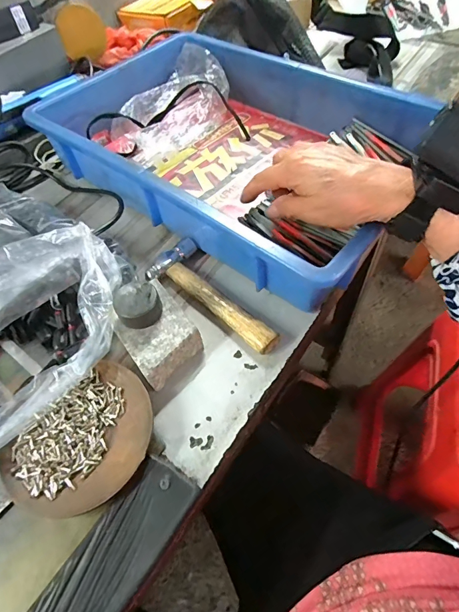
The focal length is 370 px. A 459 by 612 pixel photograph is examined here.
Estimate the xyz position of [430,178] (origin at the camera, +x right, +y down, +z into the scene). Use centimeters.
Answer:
(12.8, -8.1, 23.8)

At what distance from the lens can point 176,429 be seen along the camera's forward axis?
29.9cm

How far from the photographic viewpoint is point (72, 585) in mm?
234

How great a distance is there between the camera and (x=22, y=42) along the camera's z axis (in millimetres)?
533

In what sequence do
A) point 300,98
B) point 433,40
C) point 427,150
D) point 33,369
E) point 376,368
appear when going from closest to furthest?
point 427,150 → point 33,369 → point 300,98 → point 433,40 → point 376,368

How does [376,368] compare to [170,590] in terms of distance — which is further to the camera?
[376,368]

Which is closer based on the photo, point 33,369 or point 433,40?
point 33,369

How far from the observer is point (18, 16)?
0.516m

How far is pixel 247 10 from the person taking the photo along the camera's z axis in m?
0.543

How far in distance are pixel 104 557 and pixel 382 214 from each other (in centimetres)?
30.2

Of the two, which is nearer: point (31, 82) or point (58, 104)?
point (58, 104)

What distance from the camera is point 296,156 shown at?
0.298m

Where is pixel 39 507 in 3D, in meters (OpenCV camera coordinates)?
(-0.133, 0.142, 0.261)

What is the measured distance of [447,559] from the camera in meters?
0.327

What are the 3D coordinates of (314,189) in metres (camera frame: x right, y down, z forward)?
(0.066, -0.090, 0.289)

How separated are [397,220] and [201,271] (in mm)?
195

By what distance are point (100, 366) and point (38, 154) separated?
1.132 feet

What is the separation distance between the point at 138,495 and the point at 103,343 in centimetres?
12.4

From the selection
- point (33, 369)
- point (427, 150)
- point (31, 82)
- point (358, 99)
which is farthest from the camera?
point (31, 82)

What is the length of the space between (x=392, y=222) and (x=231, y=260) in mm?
153

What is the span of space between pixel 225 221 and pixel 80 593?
281 millimetres

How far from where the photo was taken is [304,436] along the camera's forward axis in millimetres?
857

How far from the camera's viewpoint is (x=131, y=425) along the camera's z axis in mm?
290
